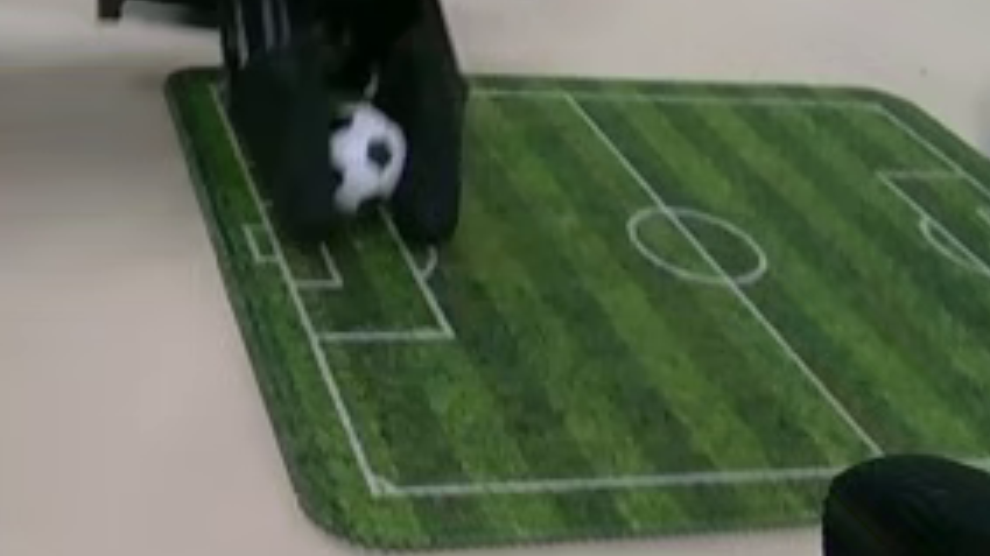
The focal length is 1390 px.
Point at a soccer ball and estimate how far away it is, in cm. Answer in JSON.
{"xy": [365, 141], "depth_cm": 30.2}
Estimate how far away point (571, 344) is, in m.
0.289
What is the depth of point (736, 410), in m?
0.276
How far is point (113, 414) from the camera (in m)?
0.254
